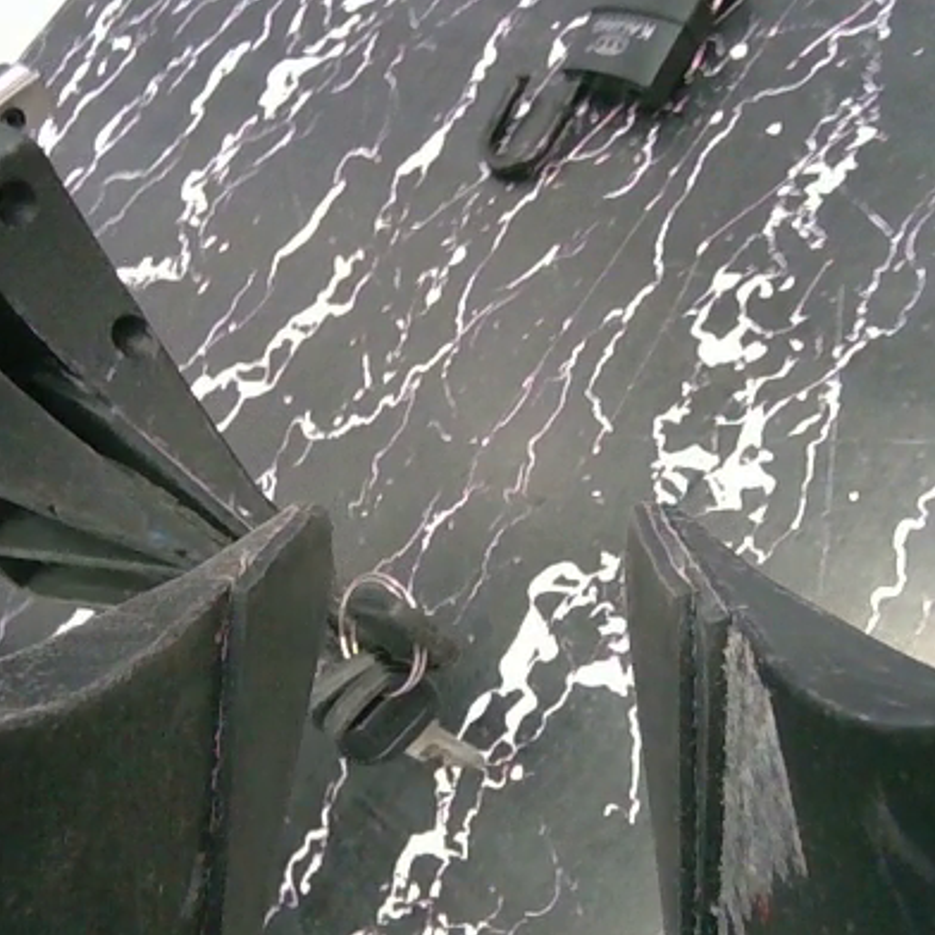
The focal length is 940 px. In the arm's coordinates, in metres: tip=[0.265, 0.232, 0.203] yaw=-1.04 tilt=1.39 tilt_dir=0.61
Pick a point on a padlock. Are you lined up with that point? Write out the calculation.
Padlock: pixel (633, 53)
Where the gripper would land if lowered vertically: (724, 715)
Error right in the picture: about 0.000 m
Error up in the picture: about 0.268 m
Picture right, in the arm's axes = (cos(yaw), sin(yaw)) = (cos(-1.04), sin(-1.04)) = (0.506, -0.862)
Picture up, in the arm's axes = (-sin(yaw), cos(yaw)) = (0.862, 0.506)
Move = error right * picture right + error up * picture up = 0.000 * (0.506, -0.862) + 0.268 * (0.862, 0.506) = (0.231, 0.136) m
Goal = tip + move = (0.265, 0.232) + (0.231, 0.136) = (0.496, 0.368) m
Length of the move = sqrt(0.231^2 + 0.136^2) = 0.268 m
Lined up (within 0.02 m)? 0.268 >= 0.02, so no
